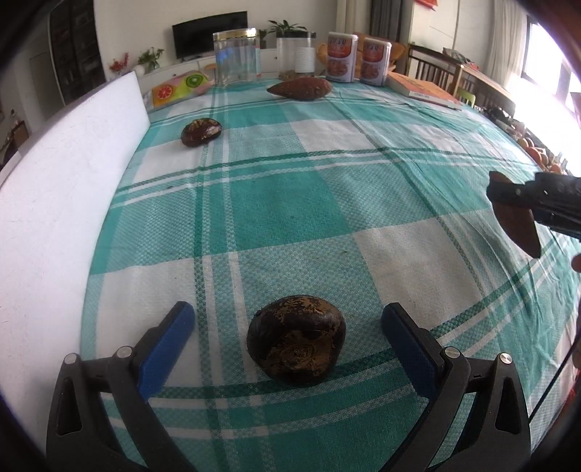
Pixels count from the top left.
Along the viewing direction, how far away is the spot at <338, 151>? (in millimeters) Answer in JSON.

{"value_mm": 202}

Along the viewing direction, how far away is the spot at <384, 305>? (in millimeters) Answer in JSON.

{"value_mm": 112}

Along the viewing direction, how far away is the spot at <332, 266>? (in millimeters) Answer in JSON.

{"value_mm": 128}

